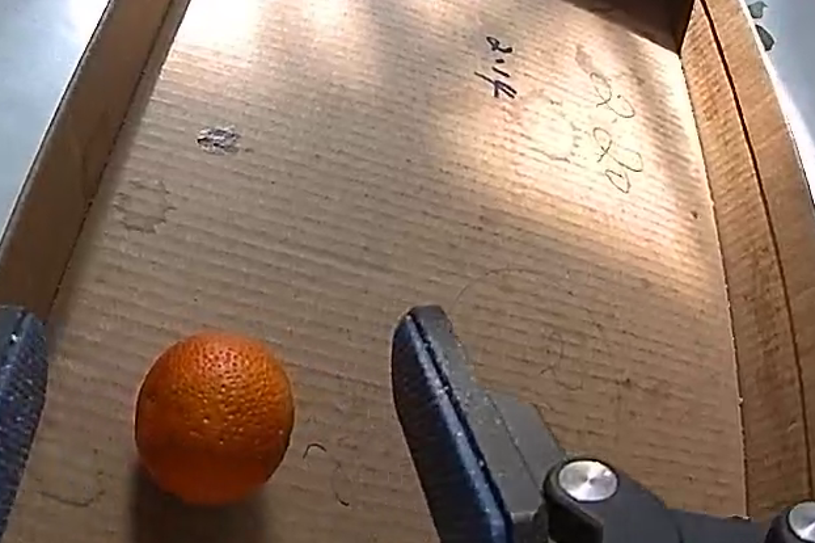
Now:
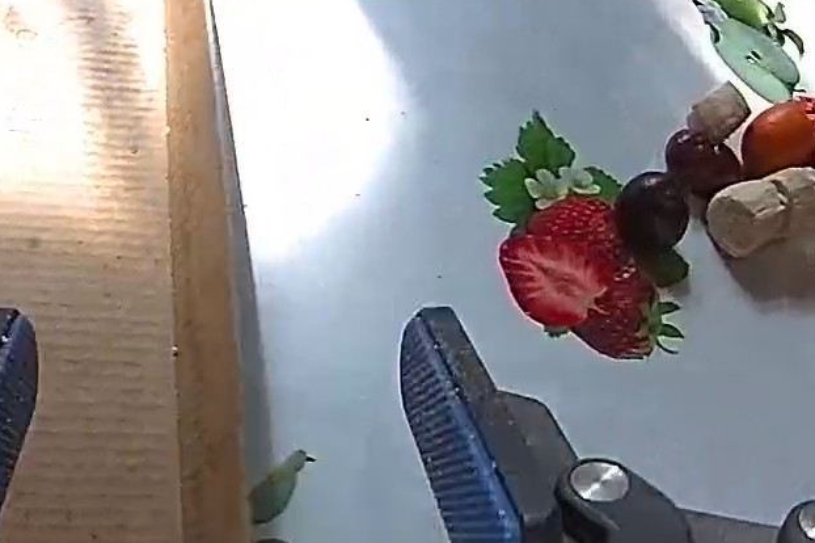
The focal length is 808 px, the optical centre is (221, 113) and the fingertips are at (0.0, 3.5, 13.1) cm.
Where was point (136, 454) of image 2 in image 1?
[722, 489]
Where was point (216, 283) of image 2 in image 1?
out of view
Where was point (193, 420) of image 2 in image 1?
[769, 463]
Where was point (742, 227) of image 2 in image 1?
out of view
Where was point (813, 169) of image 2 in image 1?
out of view
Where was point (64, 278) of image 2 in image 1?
[670, 322]
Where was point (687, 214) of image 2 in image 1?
out of view
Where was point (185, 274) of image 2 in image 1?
[765, 339]
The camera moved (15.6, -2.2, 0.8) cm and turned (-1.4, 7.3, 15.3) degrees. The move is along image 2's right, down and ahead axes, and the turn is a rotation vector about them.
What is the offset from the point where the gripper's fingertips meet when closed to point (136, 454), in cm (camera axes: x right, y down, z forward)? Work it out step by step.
Same point in image 1: (722, 489)
Lens distortion: too large to triangulate
Depth by eye ≈ 18.3 cm
Right of the camera ≈ -2.1 cm
Down from the camera ≈ 8.3 cm
From the fingertips = (right, down, depth) - fingertips = (-2.1, 8.3, 18.3) - (0.0, 3.5, 13.1) = (-2.1, 4.8, 5.2) cm
Between the fingers? no
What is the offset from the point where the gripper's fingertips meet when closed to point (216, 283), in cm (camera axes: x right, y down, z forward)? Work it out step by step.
Same point in image 1: out of view, so can't triangulate
Depth by eye ≈ 18.6 cm
Right of the camera = (x - centre x) · depth / focal length = (216 - 221) · 18.6 / 808 = -0.1 cm
Down from the camera = (y - centre y) · depth / focal length = (283 - 113) · 18.6 / 808 = 3.9 cm
From the fingertips = (right, down, depth) - fingertips = (-0.1, 3.9, 18.6) - (0.0, 3.5, 13.1) = (-0.1, 0.4, 5.5) cm
Between the fingers? no
